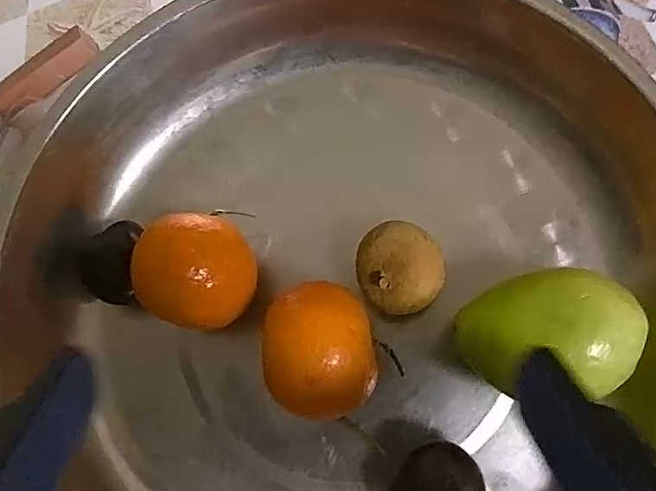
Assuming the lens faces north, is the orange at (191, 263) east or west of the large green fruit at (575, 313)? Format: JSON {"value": "west"}
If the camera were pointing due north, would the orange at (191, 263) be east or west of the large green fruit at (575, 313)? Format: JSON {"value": "west"}
